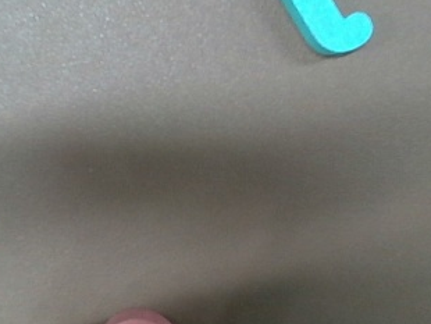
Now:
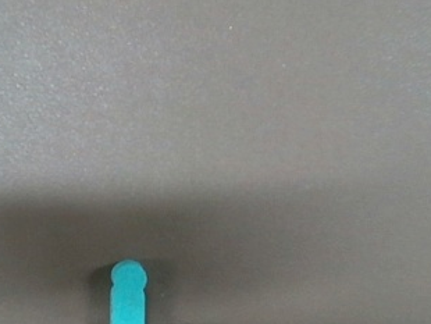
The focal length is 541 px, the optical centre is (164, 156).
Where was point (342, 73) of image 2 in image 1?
out of view
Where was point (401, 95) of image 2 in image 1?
out of view
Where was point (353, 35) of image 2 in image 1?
out of view
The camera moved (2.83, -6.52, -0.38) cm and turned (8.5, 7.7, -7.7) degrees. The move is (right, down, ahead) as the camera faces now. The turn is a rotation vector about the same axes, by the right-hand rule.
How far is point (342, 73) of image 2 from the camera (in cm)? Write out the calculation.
Same point in image 1: out of view, so can't triangulate
Estimated depth ≈ 17.0 cm
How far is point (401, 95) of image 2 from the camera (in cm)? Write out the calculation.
Same point in image 1: out of view, so can't triangulate
Estimated depth ≈ 17.3 cm
